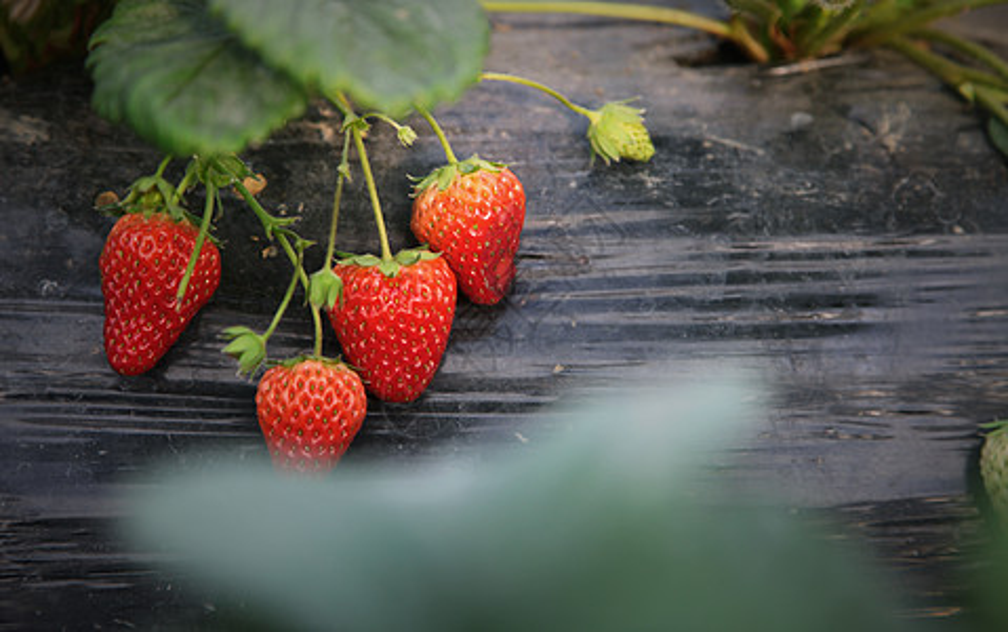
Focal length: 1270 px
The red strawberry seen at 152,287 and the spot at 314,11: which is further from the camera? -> red strawberry seen at 152,287
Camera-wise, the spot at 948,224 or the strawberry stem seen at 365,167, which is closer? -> strawberry stem seen at 365,167
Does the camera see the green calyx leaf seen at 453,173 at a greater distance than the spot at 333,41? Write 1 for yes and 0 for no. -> 1
